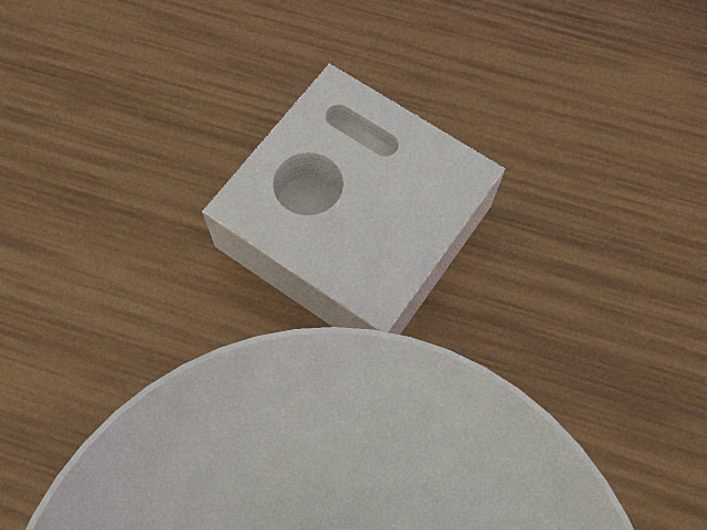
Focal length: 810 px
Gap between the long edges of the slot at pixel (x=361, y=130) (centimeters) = 1.1
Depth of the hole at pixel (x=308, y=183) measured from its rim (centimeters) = 2.0
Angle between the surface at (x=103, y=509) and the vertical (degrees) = 28
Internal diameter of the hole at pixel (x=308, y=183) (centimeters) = 2.7
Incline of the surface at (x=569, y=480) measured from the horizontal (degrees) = 71
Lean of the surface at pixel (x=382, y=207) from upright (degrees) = 90
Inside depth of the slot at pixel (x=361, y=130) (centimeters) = 0.9
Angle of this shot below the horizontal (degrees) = 68
